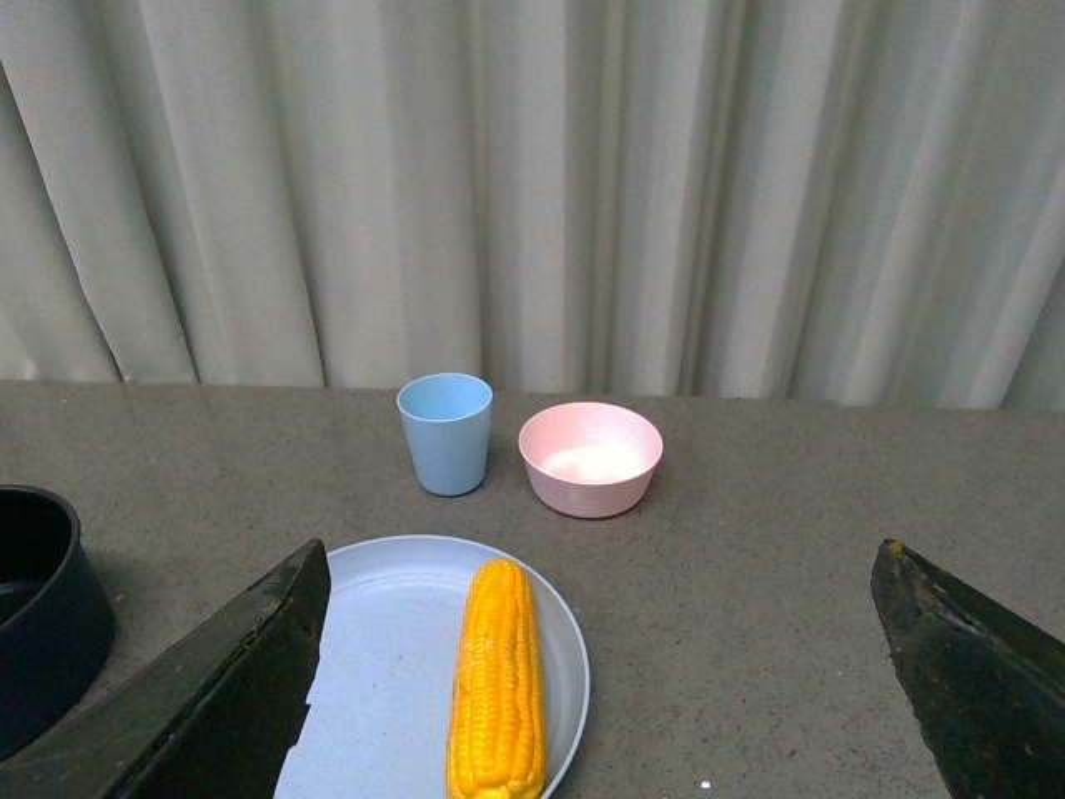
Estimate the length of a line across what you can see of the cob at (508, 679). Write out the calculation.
Real span ≈ 4.5 cm
Edge pixels: (455, 679), (541, 679)
Span in the image = 541 - 455 = 86 px
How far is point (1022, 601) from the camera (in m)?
0.453
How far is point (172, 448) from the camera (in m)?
0.618
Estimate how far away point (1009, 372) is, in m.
0.669
